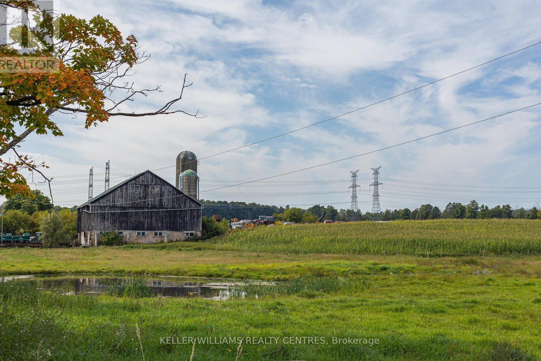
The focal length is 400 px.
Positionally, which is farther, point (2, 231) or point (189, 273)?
point (2, 231)

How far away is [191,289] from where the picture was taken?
718 inches

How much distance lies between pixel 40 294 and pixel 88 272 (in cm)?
1379

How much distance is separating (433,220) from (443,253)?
28577 mm

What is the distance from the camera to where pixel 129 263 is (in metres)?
28.8

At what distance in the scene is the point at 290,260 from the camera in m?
33.1

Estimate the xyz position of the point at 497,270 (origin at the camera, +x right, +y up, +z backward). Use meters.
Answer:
(13.66, -5.39, -24.34)

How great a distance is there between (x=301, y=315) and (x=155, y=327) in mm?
4212

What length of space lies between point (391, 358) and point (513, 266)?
24.5 m

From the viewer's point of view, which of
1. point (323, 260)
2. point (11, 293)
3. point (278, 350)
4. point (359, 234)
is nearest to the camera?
point (278, 350)

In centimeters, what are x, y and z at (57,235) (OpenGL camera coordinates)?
(-2682, -696, -5084)

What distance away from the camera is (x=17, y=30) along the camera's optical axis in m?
8.22

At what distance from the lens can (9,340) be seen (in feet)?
18.7

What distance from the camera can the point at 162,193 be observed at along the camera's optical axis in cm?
5413

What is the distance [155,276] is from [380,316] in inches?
649

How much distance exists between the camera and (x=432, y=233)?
47.4 m

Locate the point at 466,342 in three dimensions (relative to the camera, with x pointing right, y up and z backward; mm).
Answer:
(3846, -3170, -7933)

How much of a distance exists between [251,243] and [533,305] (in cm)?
3944

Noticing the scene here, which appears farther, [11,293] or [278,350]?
[11,293]

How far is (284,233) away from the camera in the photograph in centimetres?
5582

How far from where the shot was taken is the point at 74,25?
29.1 ft

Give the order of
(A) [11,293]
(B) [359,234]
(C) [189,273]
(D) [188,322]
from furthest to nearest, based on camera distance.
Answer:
(B) [359,234]
(C) [189,273]
(A) [11,293]
(D) [188,322]

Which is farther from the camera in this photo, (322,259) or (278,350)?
(322,259)
